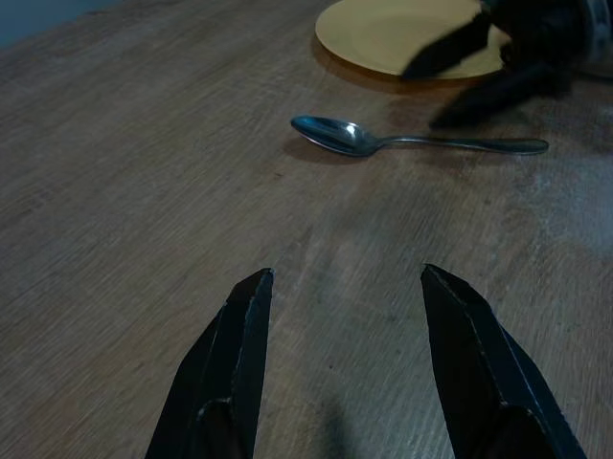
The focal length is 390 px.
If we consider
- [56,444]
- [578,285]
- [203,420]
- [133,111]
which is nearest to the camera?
[203,420]

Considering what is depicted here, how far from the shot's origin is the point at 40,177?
262 mm

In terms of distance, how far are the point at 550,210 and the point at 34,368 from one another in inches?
11.68

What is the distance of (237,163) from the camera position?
0.28 metres

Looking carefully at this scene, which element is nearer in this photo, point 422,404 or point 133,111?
point 422,404

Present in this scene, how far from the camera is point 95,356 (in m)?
0.18

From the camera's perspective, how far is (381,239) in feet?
0.76

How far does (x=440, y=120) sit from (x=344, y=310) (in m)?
0.17

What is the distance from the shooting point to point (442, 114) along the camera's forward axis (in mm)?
283

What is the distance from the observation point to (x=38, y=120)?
307 mm

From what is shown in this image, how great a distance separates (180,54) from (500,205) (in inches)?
12.82

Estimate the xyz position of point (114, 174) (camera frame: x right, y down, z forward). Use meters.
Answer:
(-0.134, -0.036, 0.266)

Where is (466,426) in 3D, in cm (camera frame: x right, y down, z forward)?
(2.9, 3.7, 7.2)

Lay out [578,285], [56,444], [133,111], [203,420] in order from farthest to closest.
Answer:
[133,111] > [578,285] > [56,444] > [203,420]

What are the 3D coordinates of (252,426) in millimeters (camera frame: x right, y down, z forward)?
(-11, 38, 75)

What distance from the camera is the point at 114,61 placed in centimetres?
37.3

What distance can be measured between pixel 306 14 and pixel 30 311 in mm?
417

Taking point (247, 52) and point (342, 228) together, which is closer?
point (342, 228)

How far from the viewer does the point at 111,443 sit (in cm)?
15.9

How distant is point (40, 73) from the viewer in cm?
35.4

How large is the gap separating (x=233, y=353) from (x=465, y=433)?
0.05 meters

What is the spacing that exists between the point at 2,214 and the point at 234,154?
0.15 m
